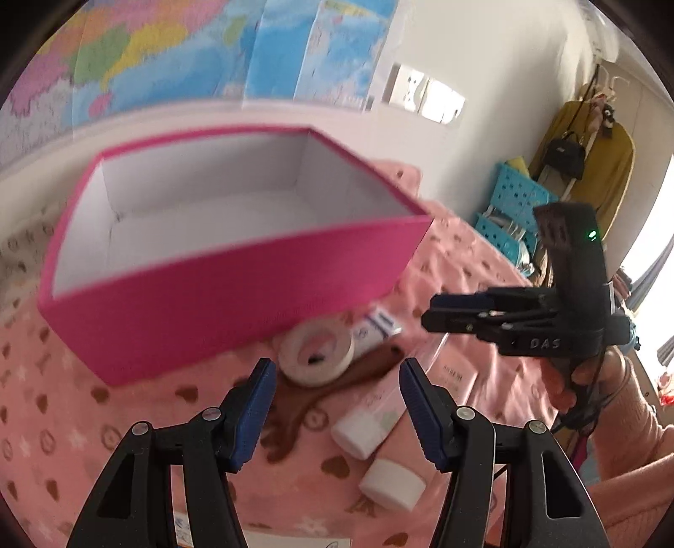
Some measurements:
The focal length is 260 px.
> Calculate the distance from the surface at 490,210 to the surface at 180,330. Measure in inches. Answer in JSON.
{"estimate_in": 38.9}
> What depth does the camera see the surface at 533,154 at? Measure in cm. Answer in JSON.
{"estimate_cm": 79.3}
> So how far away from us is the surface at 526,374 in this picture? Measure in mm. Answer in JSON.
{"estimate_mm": 244}
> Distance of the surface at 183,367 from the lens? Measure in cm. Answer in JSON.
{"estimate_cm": 16.8}
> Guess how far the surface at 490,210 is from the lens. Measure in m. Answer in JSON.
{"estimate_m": 0.796}
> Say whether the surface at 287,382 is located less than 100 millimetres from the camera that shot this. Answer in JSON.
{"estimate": false}
